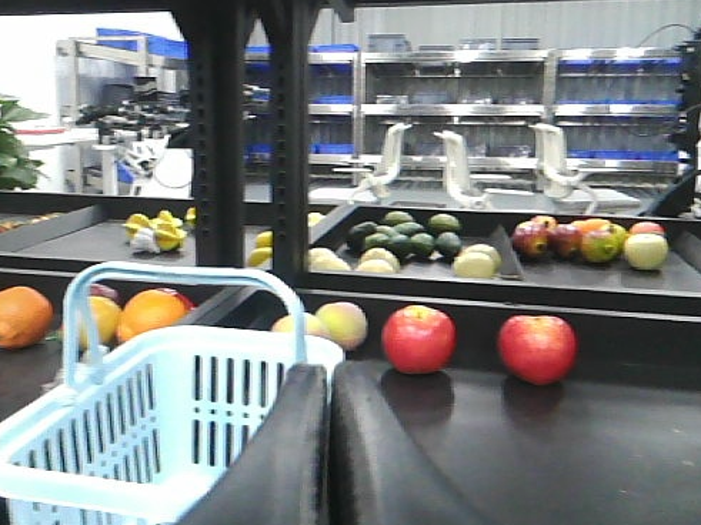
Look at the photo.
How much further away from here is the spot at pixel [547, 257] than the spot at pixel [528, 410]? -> Approximately 30.3 inches.
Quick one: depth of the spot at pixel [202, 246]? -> Close to 45.1 inches.
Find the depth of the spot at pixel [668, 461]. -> I'd say 29.4 inches.
